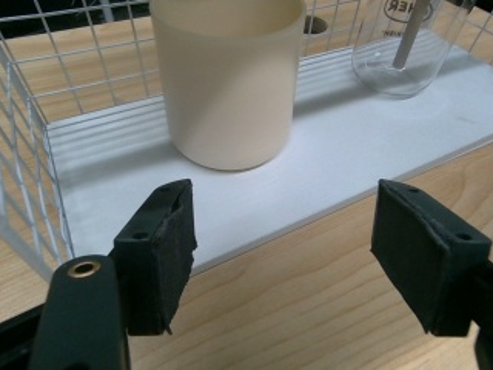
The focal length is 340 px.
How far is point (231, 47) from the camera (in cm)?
15.4
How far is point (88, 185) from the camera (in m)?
0.208
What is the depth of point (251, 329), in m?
0.175
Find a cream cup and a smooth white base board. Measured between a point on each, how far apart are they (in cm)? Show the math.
Cream cup: at (227, 76), depth ~ 16.5 cm
Smooth white base board: at (355, 162), depth ~ 23.2 cm
Gap across the image ~ 9.2 cm
Depth gap = 23.2 - 16.5 = 6.7 cm
Total distance = sqrt(gap across the image**2 + depth gap**2) = sqrt(9.2**2 + 6.7**2) = 11.4 cm
